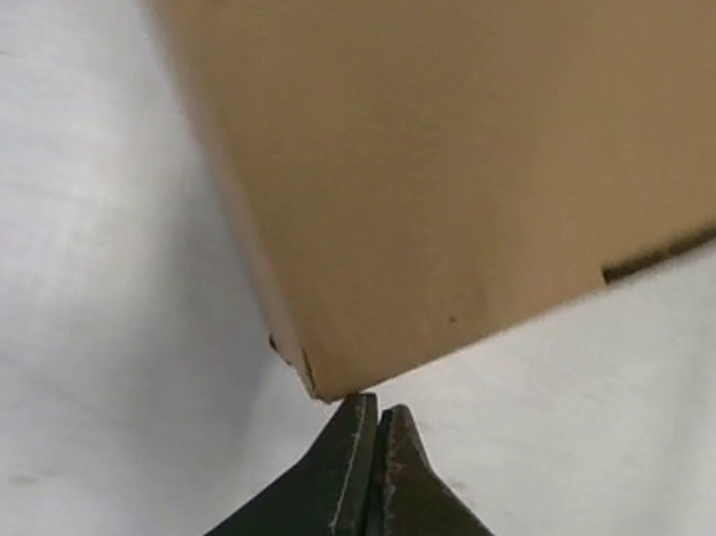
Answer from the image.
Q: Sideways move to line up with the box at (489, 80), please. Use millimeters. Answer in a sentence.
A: For the fingers to line up with the box at (489, 80), the hand should shift 22 mm right.
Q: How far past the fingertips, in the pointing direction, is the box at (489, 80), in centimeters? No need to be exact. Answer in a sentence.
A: Measured along the approach axis, the fingertips are short of the box at (489, 80) by 7 cm.
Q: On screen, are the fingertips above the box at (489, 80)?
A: No.
